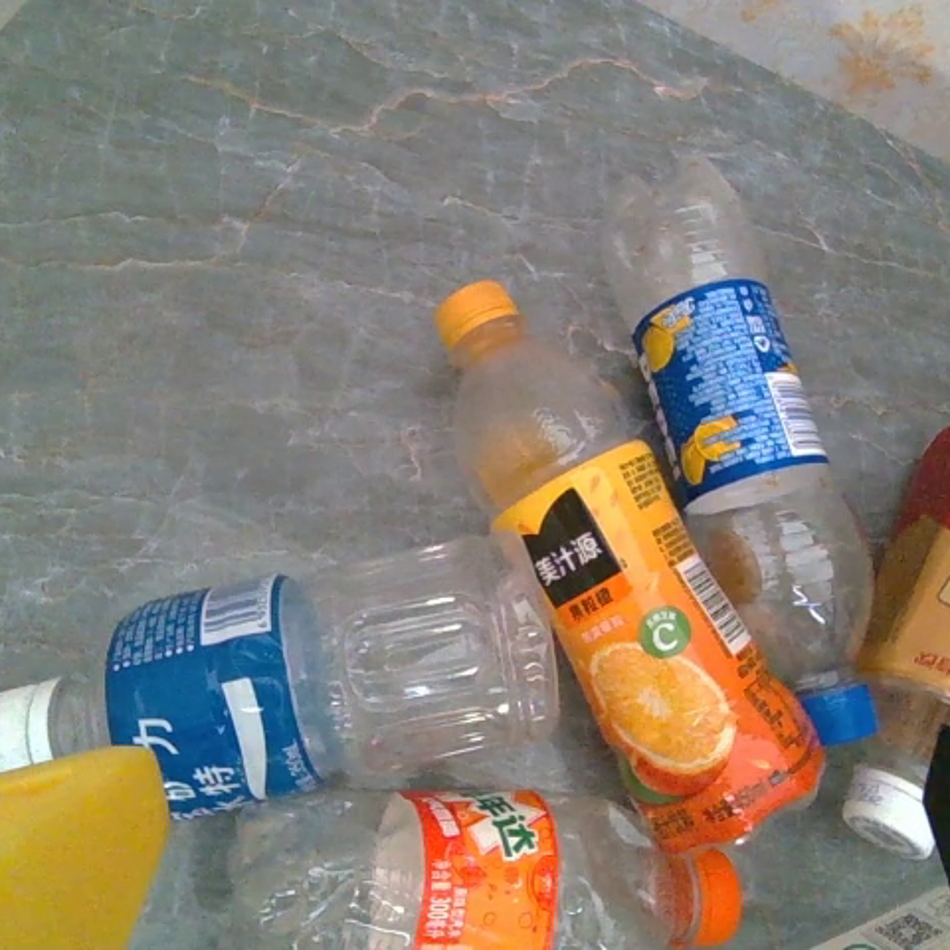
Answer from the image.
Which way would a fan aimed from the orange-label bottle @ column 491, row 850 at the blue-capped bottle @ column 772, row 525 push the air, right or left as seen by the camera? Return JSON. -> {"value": "right"}
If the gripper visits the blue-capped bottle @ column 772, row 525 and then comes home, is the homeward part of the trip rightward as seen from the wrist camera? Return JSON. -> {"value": "no"}
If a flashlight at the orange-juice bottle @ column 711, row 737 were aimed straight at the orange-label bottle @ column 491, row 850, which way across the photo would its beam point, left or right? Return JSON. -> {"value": "left"}
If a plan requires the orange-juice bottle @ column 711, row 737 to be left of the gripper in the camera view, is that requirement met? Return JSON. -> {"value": "no"}
